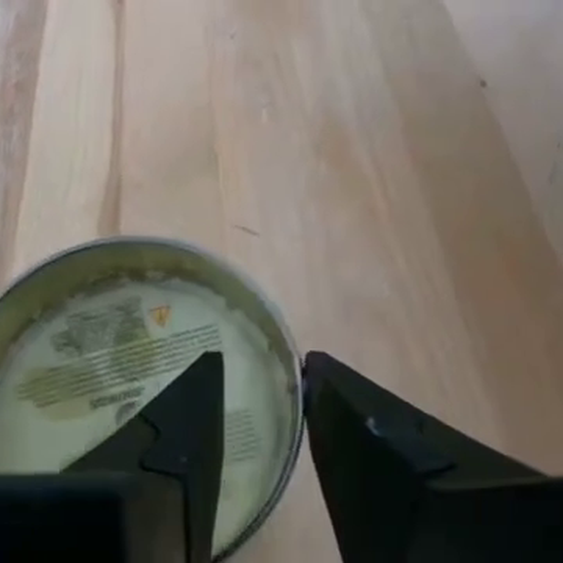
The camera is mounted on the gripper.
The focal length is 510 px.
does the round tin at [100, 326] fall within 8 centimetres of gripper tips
Yes.

